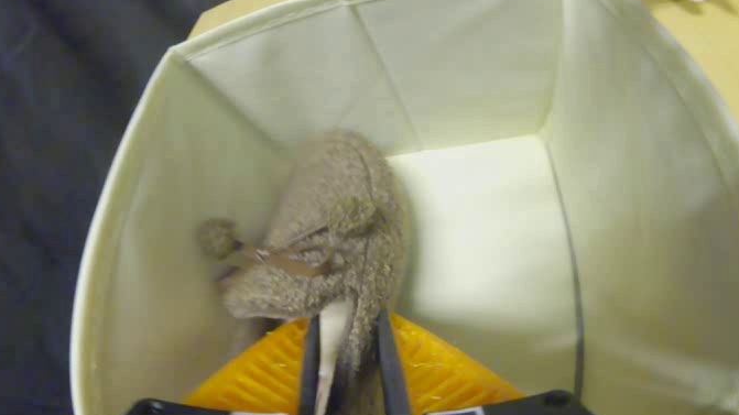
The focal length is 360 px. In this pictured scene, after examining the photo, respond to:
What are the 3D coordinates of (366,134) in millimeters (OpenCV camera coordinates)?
(-2, -54, 229)

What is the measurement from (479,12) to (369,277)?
0.136 m

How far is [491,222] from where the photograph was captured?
0.705 ft

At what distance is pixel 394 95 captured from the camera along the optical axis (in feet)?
0.616

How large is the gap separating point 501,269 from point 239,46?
0.204 m

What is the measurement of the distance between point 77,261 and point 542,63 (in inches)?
27.77

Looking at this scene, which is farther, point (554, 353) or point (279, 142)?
point (279, 142)

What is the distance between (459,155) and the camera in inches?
9.17

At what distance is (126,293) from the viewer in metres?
0.125

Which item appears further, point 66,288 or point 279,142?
point 66,288

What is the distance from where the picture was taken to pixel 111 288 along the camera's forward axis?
0.119 metres

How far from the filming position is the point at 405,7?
129 mm

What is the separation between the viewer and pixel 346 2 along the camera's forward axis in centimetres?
12.8

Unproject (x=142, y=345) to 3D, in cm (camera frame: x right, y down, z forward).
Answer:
(-9.8, 7.2, 12.6)

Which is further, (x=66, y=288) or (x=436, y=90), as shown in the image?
(x=66, y=288)

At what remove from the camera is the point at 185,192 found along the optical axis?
0.169 meters

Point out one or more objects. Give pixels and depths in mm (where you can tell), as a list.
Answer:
- open cream fabric storage box (661, 211)
- fuzzy brown shoe (325, 233): 155 mm
- box floor (485, 211): 219 mm
